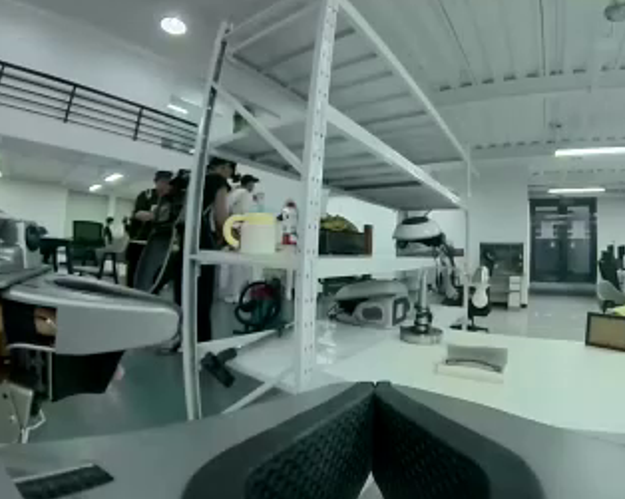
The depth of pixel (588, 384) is 0.5 metres.
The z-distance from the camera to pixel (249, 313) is 2.7 metres.
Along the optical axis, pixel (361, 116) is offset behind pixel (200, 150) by 0.6 metres.
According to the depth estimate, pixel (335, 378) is 0.7 metres from the camera.
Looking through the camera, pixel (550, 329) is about 3.1 metres away.
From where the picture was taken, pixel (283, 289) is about 2.7 metres away.
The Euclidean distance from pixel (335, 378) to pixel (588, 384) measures 0.6 metres.
